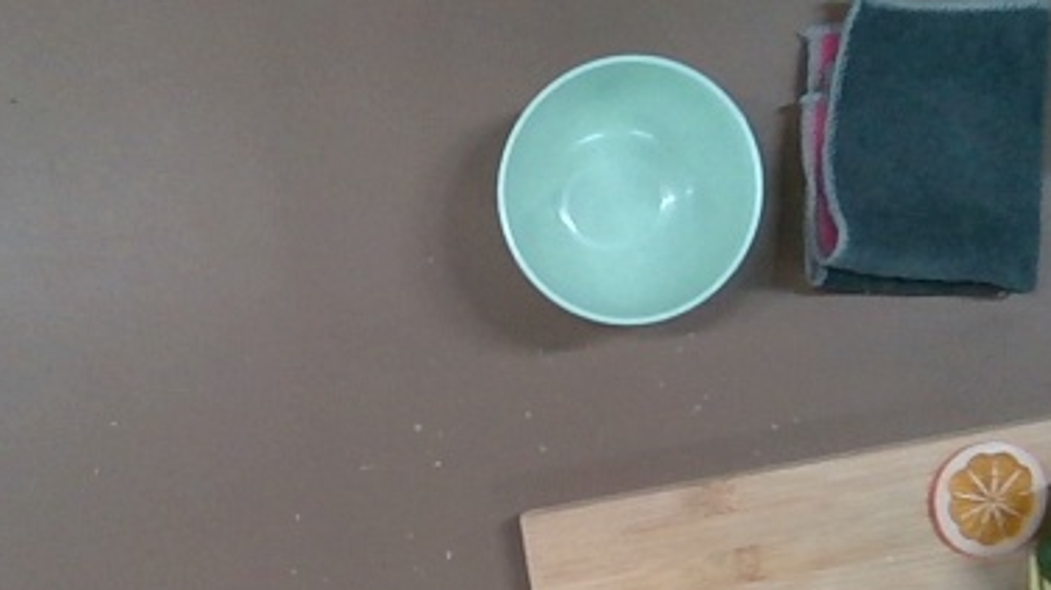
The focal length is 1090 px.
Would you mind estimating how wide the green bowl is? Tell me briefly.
roughly 11.9 centimetres
